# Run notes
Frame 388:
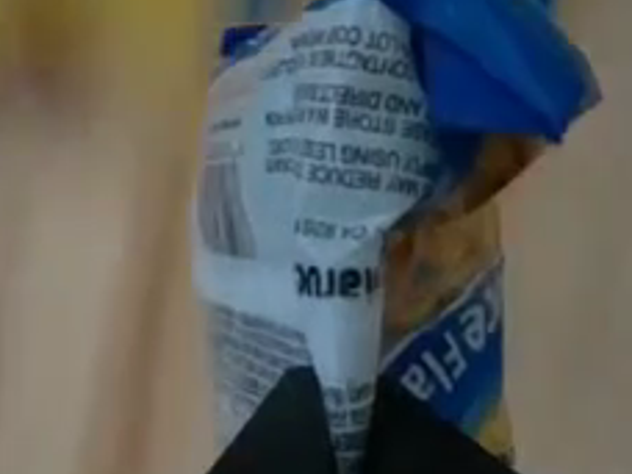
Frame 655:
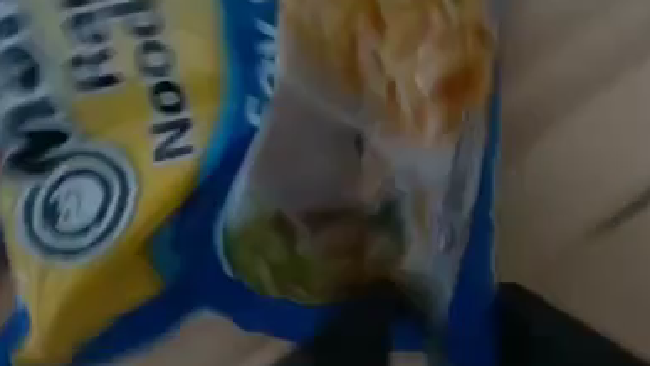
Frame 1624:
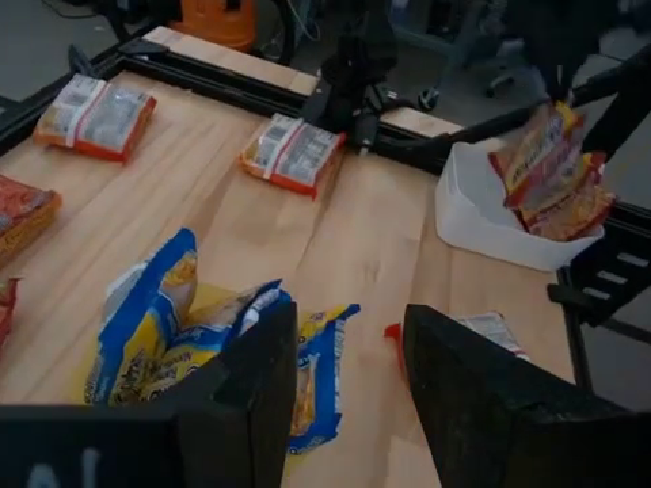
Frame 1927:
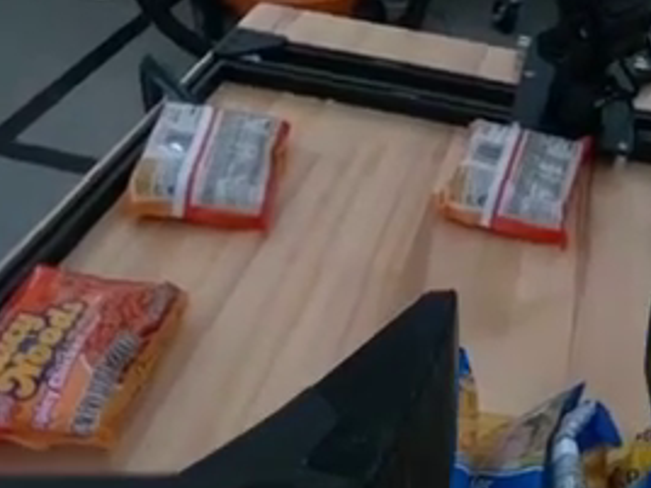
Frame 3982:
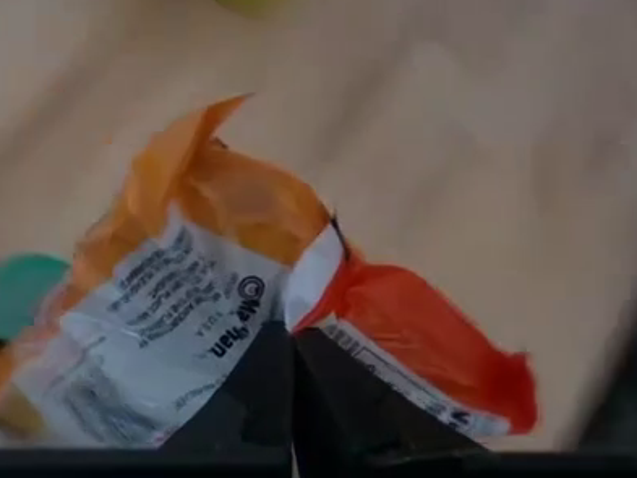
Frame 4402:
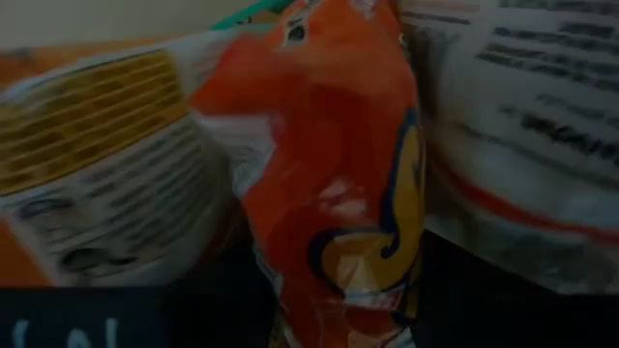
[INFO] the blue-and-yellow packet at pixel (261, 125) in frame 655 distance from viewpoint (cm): 11
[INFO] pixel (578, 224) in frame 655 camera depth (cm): 9
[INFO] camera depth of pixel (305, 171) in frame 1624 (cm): 59
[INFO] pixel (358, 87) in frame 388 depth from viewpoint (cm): 10
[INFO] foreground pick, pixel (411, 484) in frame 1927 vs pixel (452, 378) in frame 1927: pixel (411, 484) in frame 1927
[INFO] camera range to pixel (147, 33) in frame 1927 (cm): 274
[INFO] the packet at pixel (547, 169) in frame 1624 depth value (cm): 55
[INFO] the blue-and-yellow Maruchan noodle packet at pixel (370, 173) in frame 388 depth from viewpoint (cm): 10
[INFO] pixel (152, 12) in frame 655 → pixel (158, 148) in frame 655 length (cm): 3
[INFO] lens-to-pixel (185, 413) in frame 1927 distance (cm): 53
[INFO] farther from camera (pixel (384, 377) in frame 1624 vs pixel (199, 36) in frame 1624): pixel (199, 36) in frame 1624
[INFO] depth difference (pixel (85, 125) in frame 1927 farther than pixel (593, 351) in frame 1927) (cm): 176
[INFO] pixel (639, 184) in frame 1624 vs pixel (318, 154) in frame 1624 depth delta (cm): 209
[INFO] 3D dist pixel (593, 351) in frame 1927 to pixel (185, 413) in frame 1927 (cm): 28
